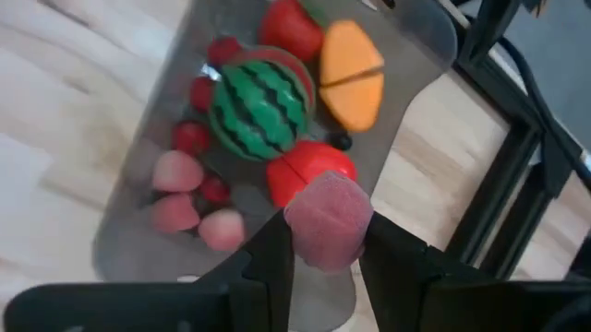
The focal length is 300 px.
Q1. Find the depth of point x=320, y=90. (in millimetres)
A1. 202

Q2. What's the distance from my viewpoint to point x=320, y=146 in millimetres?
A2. 191

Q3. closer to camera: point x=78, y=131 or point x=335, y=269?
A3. point x=335, y=269

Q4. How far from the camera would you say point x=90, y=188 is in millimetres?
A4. 195

